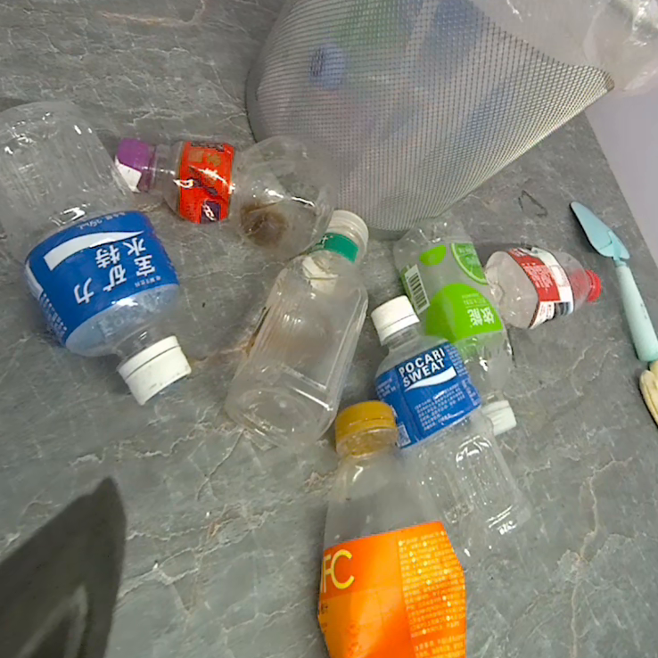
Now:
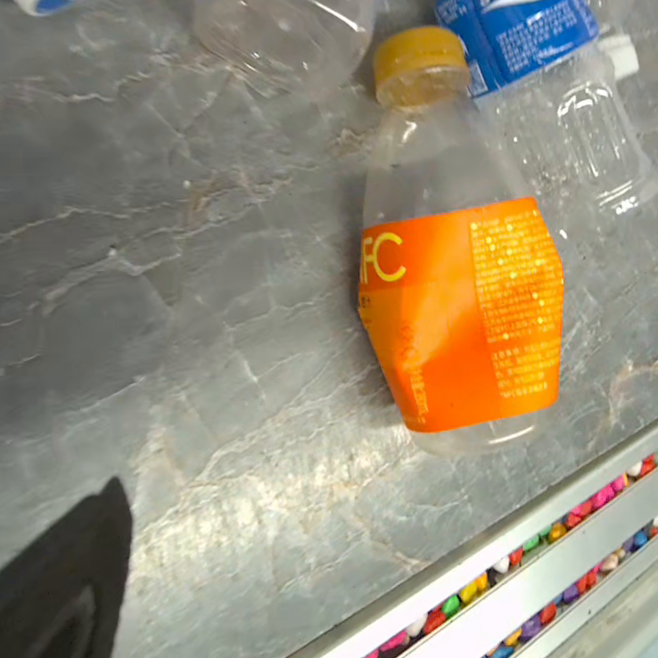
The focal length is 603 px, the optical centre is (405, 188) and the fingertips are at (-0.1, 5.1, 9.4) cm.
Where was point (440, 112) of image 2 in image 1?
[379, 459]
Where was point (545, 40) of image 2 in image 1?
[444, 409]
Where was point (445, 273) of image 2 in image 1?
[381, 581]
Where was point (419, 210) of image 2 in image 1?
[363, 532]
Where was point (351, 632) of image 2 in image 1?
out of view
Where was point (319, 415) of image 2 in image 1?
out of view
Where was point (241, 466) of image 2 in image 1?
out of view
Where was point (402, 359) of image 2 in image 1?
[350, 654]
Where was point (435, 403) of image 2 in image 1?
out of view
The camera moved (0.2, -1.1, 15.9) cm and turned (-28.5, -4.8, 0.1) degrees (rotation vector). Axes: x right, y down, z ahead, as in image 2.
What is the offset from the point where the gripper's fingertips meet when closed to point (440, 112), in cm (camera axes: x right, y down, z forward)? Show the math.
Match in image 1: (379, 459)
Lens distortion: small, but non-square pixels can throw off triangulation
Estimated depth ≈ 25.8 cm
Right of the camera ≈ 1.5 cm
Down from the camera ≈ -3.0 cm
From the fingertips = (right, down, depth) - fingertips = (1.5, -3.0, 25.8) - (-0.1, 5.1, 9.4) = (1.6, -8.1, 16.4) cm
Between the fingers? no
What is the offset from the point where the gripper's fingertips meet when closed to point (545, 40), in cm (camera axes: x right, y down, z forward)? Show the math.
Match in image 1: (444, 409)
Lens distortion: small, but non-square pixels can throw off triangulation
Estimated depth ≈ 25.8 cm
Right of the camera ≈ 6.0 cm
Down from the camera ≈ -5.9 cm
From the fingertips = (right, down, depth) - fingertips = (6.0, -5.9, 25.8) - (-0.1, 5.1, 9.4) = (6.1, -11.0, 16.4) cm
Between the fingers? no
